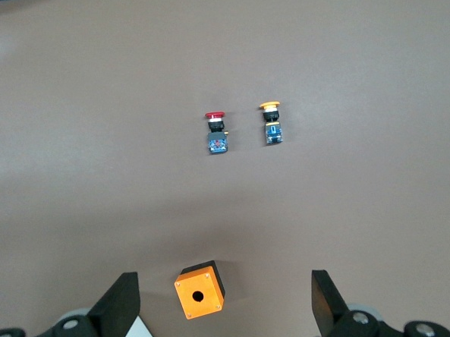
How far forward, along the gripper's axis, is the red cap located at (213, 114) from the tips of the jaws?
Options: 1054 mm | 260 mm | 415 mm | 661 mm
415 mm
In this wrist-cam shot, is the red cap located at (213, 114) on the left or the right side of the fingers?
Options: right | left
left
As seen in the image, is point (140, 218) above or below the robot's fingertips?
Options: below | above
above
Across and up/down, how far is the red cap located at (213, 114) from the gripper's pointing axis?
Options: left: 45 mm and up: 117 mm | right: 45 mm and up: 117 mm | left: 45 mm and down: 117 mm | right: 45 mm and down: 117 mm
left: 45 mm and up: 117 mm
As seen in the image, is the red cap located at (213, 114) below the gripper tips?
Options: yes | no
no
